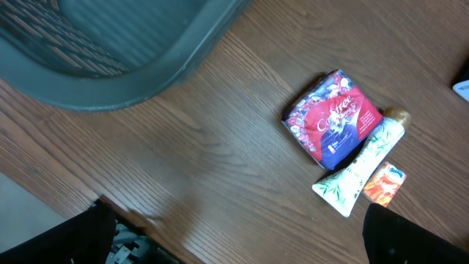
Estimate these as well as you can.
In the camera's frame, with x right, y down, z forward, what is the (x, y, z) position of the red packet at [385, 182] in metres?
0.269, 0.091, 0.426
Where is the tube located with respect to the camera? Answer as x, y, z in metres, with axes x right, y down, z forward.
0.177, 0.094, 0.404
